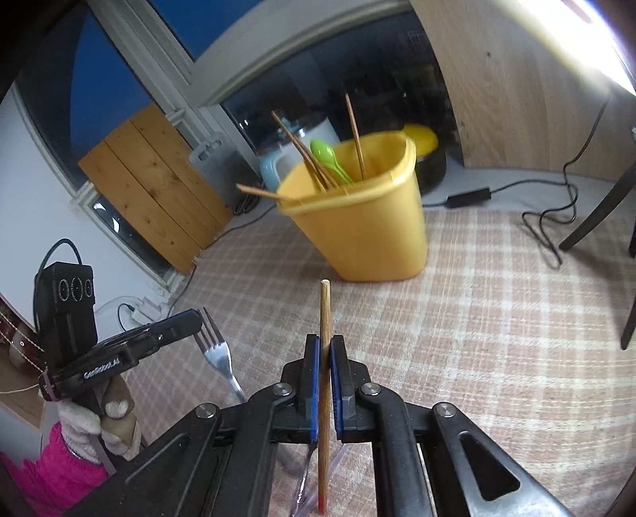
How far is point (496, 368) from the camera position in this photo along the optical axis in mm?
170

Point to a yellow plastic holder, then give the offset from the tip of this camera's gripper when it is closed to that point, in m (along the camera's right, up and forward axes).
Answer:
(366, 235), offset (0.043, 0.076, 0.099)

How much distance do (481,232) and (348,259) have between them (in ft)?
0.593

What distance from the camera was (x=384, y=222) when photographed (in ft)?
0.684

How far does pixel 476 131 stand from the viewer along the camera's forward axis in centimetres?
29.4

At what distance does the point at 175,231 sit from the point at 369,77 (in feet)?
1.974

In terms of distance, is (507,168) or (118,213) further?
(118,213)

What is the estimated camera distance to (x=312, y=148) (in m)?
0.273

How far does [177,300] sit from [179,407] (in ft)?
0.968

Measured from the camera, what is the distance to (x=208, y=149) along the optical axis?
597 millimetres

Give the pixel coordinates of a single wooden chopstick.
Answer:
(325, 313)

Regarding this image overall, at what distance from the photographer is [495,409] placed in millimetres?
148

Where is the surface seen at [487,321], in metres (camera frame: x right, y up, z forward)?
(0.167, -0.044, 0.201)

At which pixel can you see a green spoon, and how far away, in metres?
(327, 155), 0.273 metres

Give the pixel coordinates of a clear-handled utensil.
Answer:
[301,489]

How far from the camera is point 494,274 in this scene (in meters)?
0.224

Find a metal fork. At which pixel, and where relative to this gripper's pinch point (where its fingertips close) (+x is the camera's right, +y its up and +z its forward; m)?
(216,353), offset (-0.087, -0.027, 0.053)

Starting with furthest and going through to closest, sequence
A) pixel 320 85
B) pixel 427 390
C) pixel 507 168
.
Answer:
pixel 320 85
pixel 507 168
pixel 427 390

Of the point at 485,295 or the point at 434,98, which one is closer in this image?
the point at 485,295

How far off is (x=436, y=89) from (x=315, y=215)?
0.429 metres

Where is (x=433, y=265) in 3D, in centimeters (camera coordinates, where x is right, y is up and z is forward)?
(13.7, 1.4, 27.3)

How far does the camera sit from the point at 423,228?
0.246m
